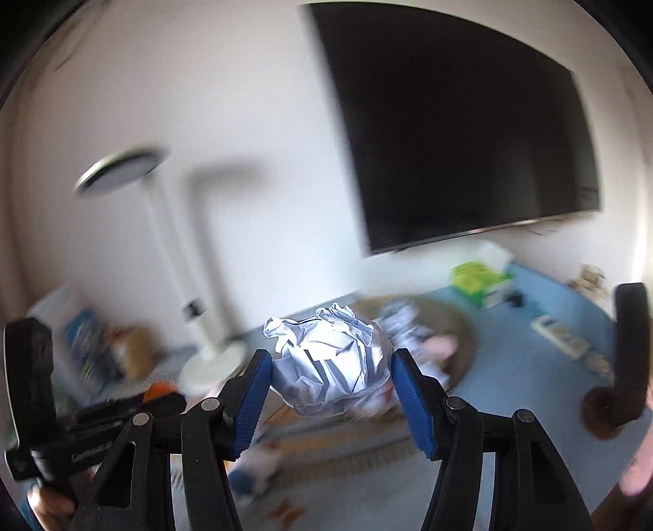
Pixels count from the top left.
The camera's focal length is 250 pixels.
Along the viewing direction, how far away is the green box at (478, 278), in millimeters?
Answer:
485 millimeters
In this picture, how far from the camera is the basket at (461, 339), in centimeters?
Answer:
32.4 centimeters
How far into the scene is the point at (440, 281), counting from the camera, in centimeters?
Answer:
59.1 centimeters
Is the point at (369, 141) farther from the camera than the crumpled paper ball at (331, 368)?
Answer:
Yes
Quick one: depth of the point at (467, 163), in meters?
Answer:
0.393 meters
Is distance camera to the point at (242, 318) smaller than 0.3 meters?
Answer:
No
